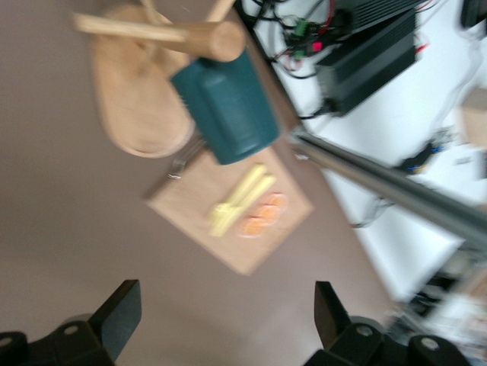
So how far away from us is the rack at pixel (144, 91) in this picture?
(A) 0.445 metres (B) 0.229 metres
A
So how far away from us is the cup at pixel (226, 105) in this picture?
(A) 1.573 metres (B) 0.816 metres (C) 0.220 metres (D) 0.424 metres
C
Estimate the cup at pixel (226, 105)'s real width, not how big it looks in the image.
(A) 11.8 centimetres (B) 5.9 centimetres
B
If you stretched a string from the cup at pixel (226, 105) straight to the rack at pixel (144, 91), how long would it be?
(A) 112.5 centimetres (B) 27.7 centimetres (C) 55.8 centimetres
B
